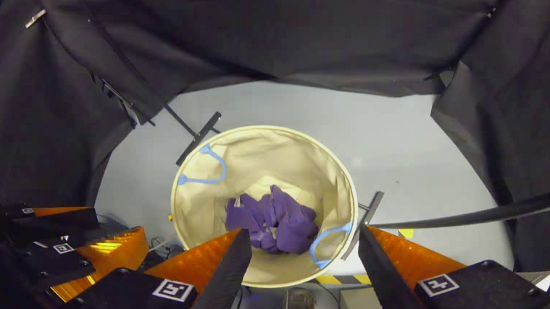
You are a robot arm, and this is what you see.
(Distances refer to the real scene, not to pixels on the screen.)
<question>Please give distance of pixel [159, 107] from pixel [443, 271].</question>
<answer>about 1304 mm</answer>
<question>please estimate depth for pixel [167, 142]</question>
<answer>about 1038 mm</answer>
<question>For pixel [338, 98] and pixel [395, 16], which is farther from the camera?</question>
<answer>pixel [338, 98]</answer>
<question>Estimate how far pixel [338, 98] lies from pixel [446, 118] in the physical scene.</question>
<answer>about 509 mm</answer>
<question>Under 550 mm from the camera, pixel [159, 107]?</question>
<answer>nope</answer>
<question>Tell me how far into the scene pixel [446, 118] sits, measured from the camera.</question>
<answer>about 812 mm</answer>
<question>In terms of depth, which comes first from the camera: pixel [443, 271] or pixel [406, 42]?</question>
<answer>pixel [443, 271]</answer>
<question>Pixel [406, 42] from pixel [395, 16], distance?</question>
<answer>about 149 mm</answer>
